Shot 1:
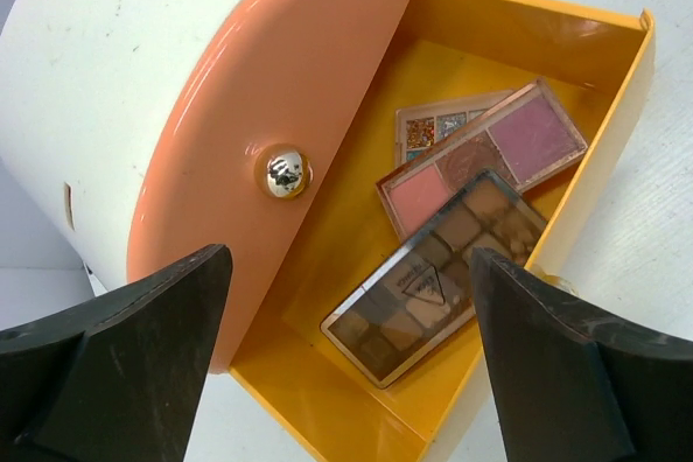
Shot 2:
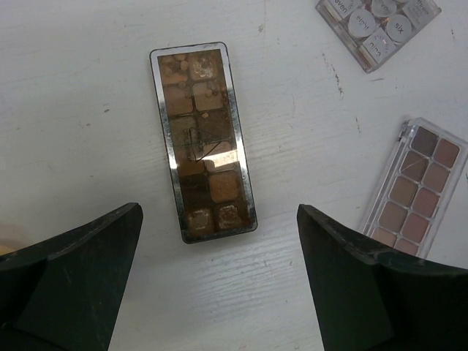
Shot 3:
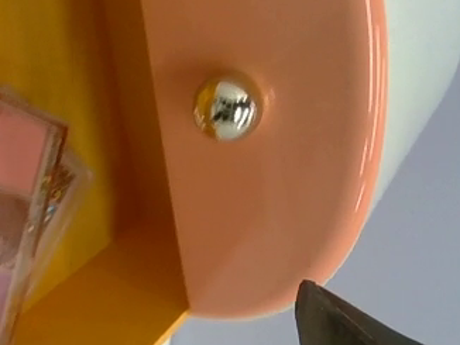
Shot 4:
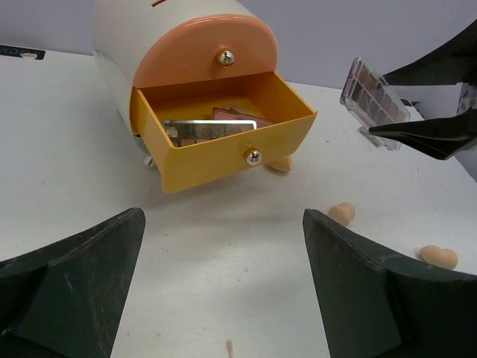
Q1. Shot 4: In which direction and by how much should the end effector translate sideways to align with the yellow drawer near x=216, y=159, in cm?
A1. left 1.5 cm

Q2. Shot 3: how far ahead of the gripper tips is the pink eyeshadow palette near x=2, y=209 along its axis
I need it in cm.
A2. ~6.6 cm

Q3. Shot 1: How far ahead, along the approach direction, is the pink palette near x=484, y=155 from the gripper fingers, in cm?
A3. ~9.0 cm

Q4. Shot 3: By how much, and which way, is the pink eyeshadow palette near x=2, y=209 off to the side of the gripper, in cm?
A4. left 6.0 cm

